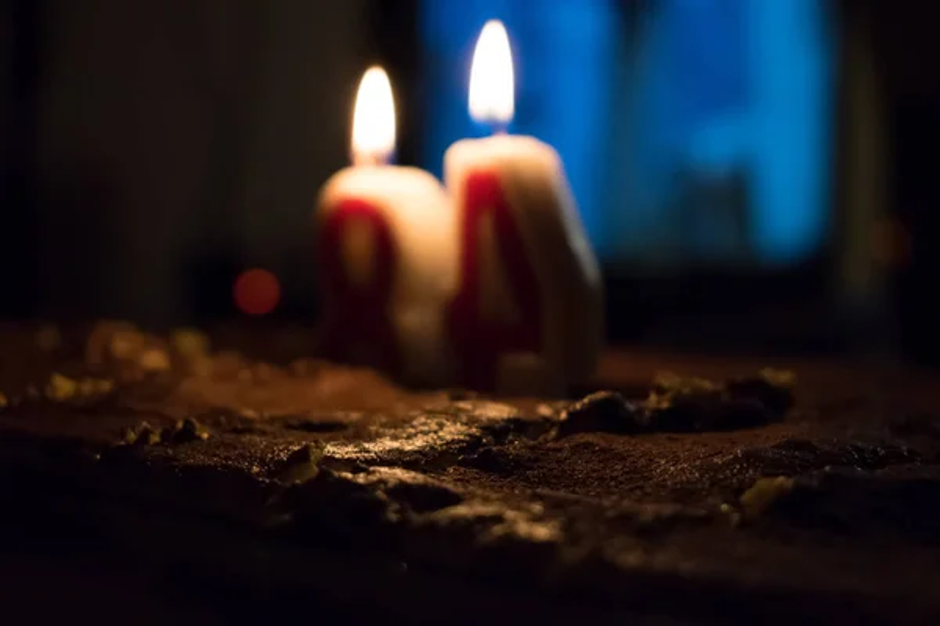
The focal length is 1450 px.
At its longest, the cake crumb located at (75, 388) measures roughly 0.4 inches.
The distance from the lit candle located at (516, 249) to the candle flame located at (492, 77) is 1.3 inches.
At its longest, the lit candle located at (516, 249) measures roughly 2.5 inches.
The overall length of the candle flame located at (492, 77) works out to 0.7 inches.
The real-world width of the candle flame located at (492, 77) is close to 0.3 inches.
